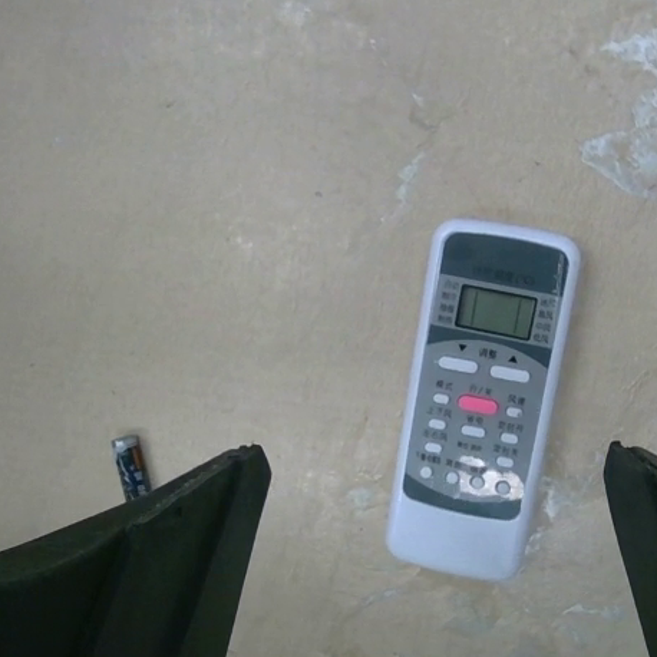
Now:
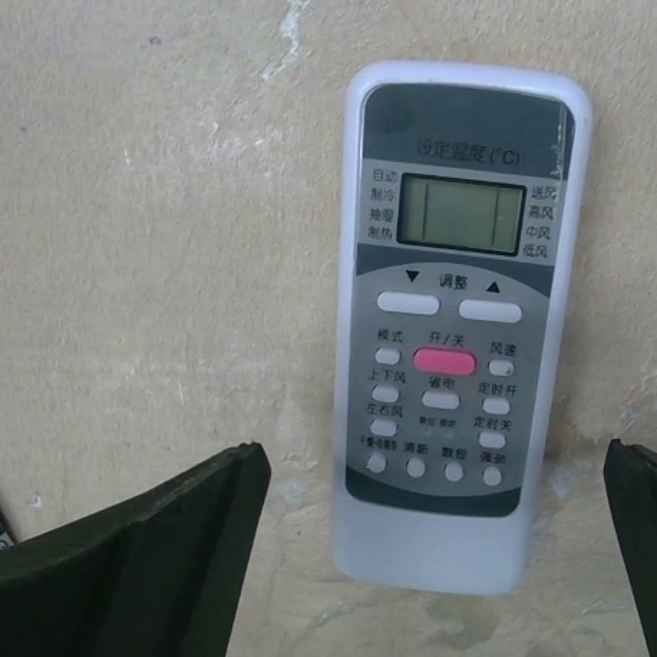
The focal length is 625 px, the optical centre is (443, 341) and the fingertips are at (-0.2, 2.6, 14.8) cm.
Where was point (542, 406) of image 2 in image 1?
[540, 441]
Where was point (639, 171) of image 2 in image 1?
[611, 295]
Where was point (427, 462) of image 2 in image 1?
[460, 474]
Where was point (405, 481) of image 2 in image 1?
[444, 487]
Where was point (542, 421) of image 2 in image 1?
[539, 452]
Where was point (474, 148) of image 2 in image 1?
[507, 273]
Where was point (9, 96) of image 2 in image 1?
[223, 218]
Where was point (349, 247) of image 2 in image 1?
[424, 326]
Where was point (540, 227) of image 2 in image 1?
[544, 323]
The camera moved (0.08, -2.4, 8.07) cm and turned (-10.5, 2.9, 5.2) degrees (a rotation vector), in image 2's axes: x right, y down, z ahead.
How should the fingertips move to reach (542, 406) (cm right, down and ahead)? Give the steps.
Same point in image 1: (540, 441)
Lens distortion: small
Corrected for the turn = (540, 441) rotated by (10.5, -2.9, -5.2) degrees = (510, 318)
Shift in y = 318 - 406 = -88 px
Pixels from centre = 318 - 341 = -23 px
Depth = (focal length * move down - pixels from centre * move ahead) / shift = (625 * (-2.4) - (-23) * 8.07) / (-88) = (-1500 - (-185.61)) / (-88) = -1314.39 / (-88) = 14.9 cm
Right of the camera = (x - centre x) * depth / focal length = (542 - 443) * 14.9 / 625 = 2.4 cm
Down from the camera = (y - centre y) * depth / focal length = (406 - 341) * 14.9 / 625 = 1.5 cm
Offset = (right, down, depth) - fingertips = (2.4, 1.5, 14.9) - (-0.2, 2.6, 14.8) = (2.6, -1.1, 0.1) cm
Is that point where the fingertips would close? maybe
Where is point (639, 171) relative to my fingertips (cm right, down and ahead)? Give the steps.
Same point in image 1: (611, 295)
Lens distortion: small
Corrected for the turn = (611, 295) rotated by (10.5, -2.9, -5.2) degrees = (572, 164)
Shift in x = 572 - 639 = -67 px
Pixels from centre = 572 - 443 = 129 px
Depth = (focal length * move right - pixels from centre * move ahead) / shift = (625 * 0.08 - 129 * 8.07) / (-67) = (50 - 1041.03) / (-67) = -991.03 / (-67) = 14.8 cm
Right of the camera = (x - centre x) * depth / focal length = (639 - 443) * 14.8 / 625 = 4.6 cm
Down from the camera = (y - centre y) * depth / focal length = (171 - 341) * 14.8 / 625 = -4.0 cm
Offset = (right, down, depth) - fingertips = (4.6, -4.0, 14.8) - (-0.2, 2.6, 14.8) = (4.8, -6.6, 0.0) cm
Is that point where the fingertips would close? no
